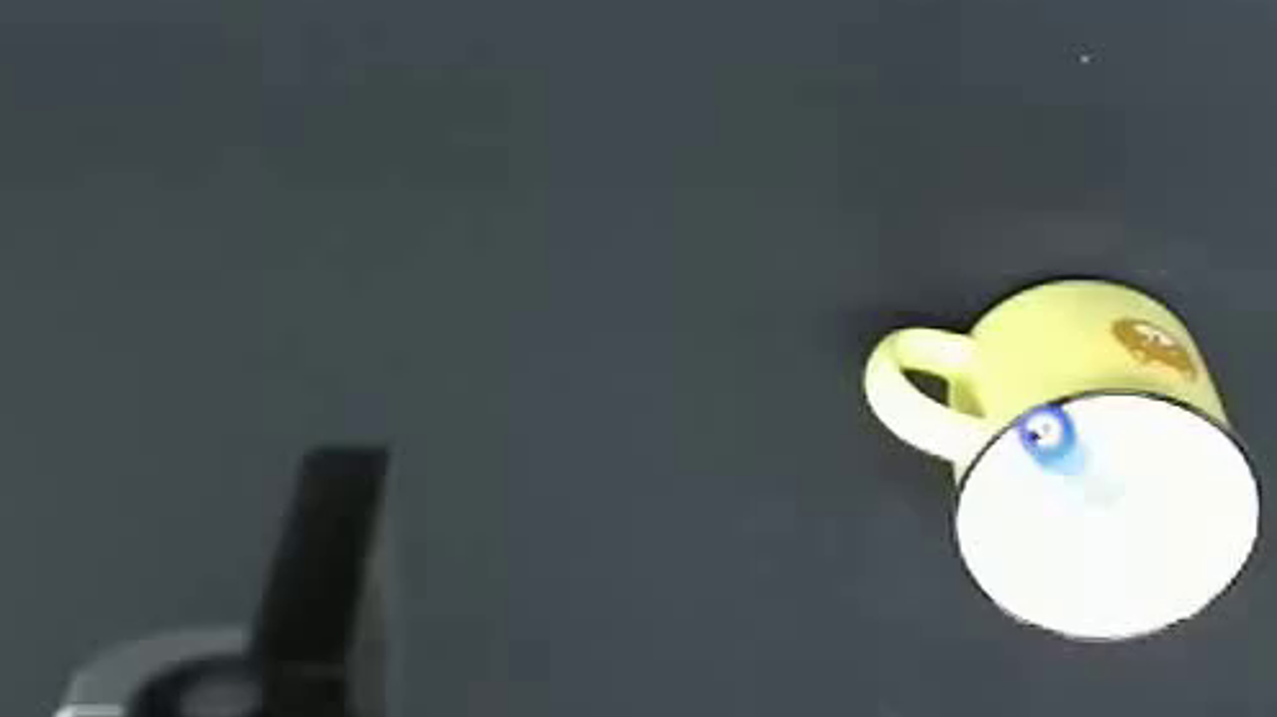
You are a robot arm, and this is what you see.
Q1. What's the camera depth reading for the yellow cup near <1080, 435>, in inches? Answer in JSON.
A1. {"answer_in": 22.7}

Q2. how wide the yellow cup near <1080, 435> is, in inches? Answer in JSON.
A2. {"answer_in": 3.6}

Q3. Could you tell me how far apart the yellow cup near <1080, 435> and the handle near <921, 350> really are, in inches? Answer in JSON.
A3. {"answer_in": 3.1}

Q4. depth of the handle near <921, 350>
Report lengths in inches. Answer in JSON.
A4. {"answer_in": 25.3}

